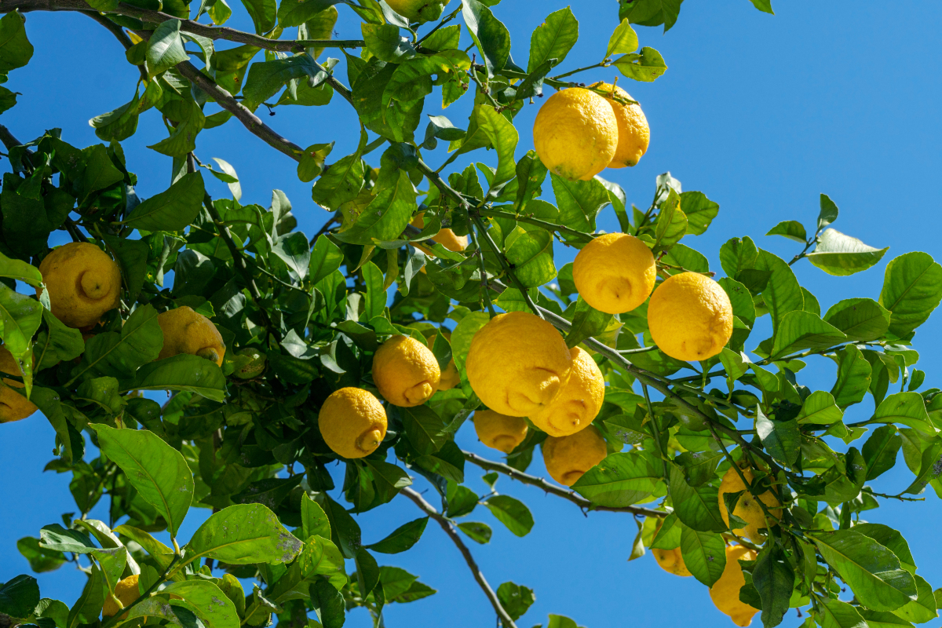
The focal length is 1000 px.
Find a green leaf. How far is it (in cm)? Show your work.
Position in the image: (244, 538)
Opposite edges: (190, 538), (301, 543)
Size in pixels = √((301 − 190)² + (543 − 538)²) = 111 px
True size ≈ 8.5 cm
Depth = focal length × true size ÷ size in pixels = 1000 × 8.5 ÷ 111 = 76.6 cm
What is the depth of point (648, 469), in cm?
97.9
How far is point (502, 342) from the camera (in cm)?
78.6
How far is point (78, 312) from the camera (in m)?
0.890
